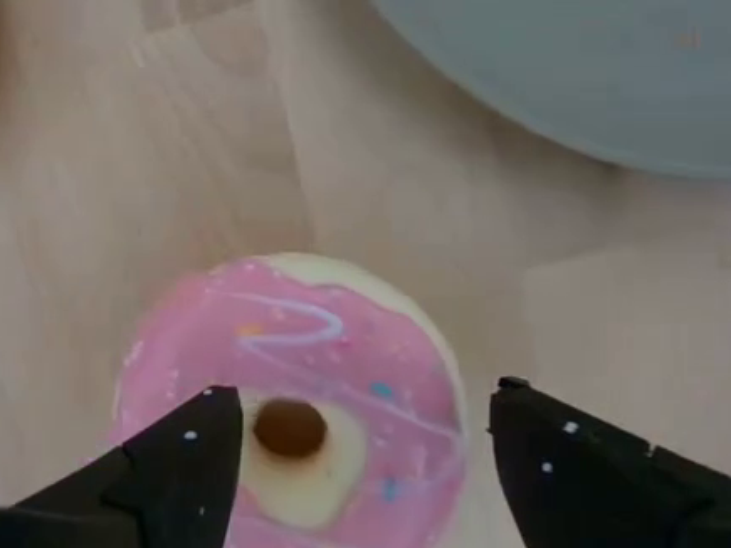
Question: Would the grey plate at (683,86) have to move rightward in the picture to reach its centre?
Answer: No.

Question: If this photo were rotated a quarter turn anticlockwise, which part would the grey plate at (683,86) end up in, bottom or top?
Answer: Top.

